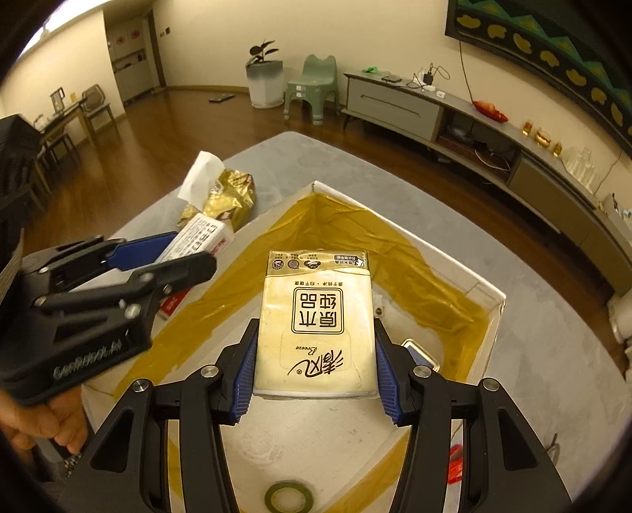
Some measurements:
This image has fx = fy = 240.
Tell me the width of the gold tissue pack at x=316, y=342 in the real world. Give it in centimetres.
5.0

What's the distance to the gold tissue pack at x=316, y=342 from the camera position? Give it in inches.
3.9

